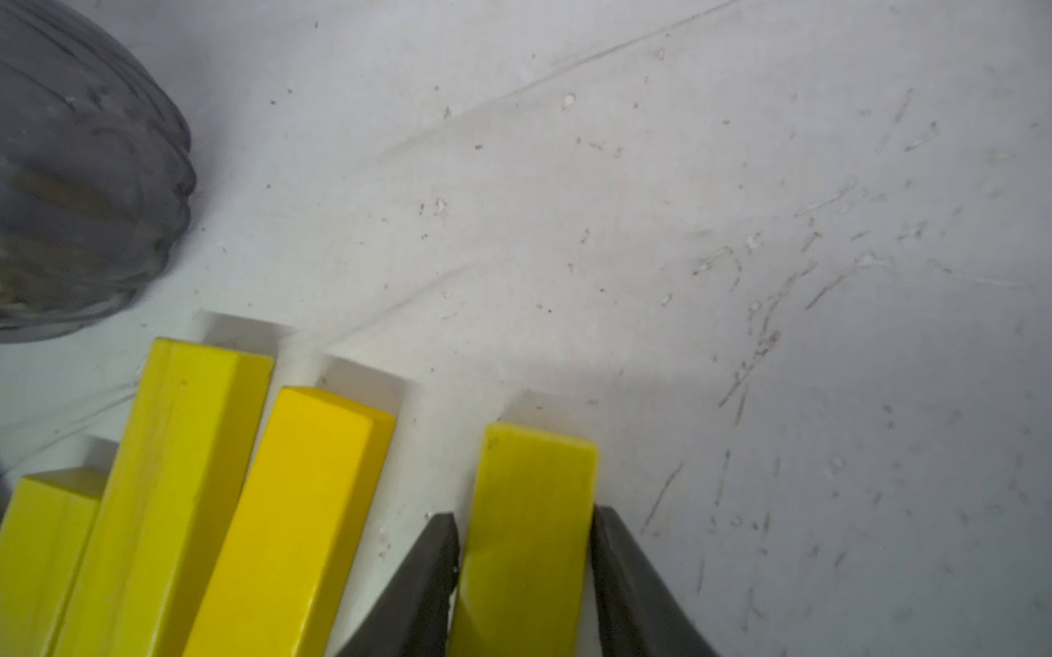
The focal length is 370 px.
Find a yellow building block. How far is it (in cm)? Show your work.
Location: (279, 578)
Edges: (234, 517), (352, 558)
Size in pixels = √((352 − 234)² + (558 − 517)²) = 125 px
True size ≈ 3.3 cm
Depth = focal length × true size ÷ size in pixels = 370 × 3.3 ÷ 125 = 9.8 cm
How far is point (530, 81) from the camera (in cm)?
12.6
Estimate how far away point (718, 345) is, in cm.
10.2
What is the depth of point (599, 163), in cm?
11.7
